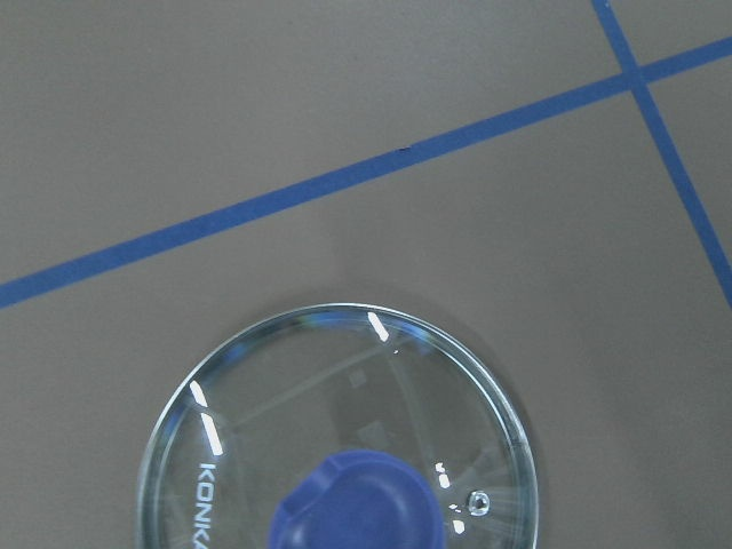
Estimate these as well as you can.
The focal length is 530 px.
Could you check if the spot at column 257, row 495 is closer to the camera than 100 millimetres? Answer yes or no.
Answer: no
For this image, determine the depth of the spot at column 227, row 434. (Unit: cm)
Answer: roughly 23.8 centimetres
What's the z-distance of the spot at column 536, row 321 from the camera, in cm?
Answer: roughly 26.2 centimetres
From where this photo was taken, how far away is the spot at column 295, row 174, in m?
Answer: roughly 0.256 metres
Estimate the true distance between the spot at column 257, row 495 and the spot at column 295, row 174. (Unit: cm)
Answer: roughly 14.9 centimetres
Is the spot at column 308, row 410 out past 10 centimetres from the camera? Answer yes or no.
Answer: yes
